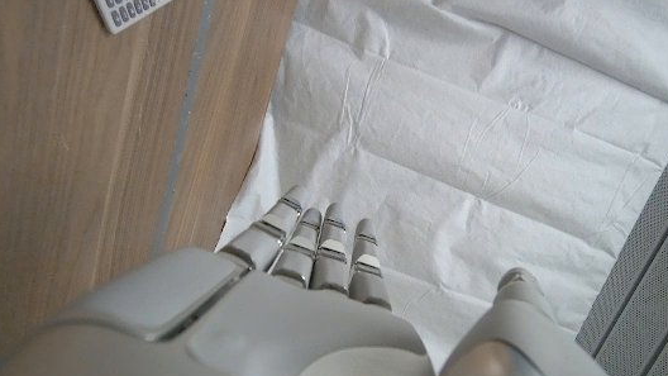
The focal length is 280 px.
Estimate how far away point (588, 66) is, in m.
0.588
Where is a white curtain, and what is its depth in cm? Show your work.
Location: (507, 128)
Edges: (295, 17), (645, 202)
Apparent span = √((645 - 295)² + (202 - 17)²) = 396 px
Real span ≈ 85.3 cm
Depth = focal length · real span / apparent span = 280 · 85.3 / 396 = 60.3 cm
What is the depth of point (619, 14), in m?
0.557
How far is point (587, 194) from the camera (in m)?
0.642
